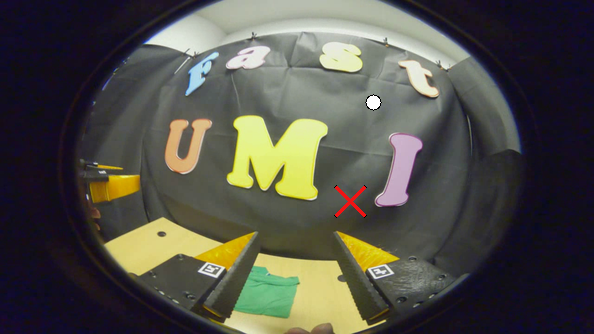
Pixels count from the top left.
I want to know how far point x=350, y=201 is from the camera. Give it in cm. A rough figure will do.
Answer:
about 48 cm
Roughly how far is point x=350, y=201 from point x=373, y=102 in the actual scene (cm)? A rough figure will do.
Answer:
about 42 cm
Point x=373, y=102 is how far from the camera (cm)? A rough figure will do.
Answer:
about 43 cm
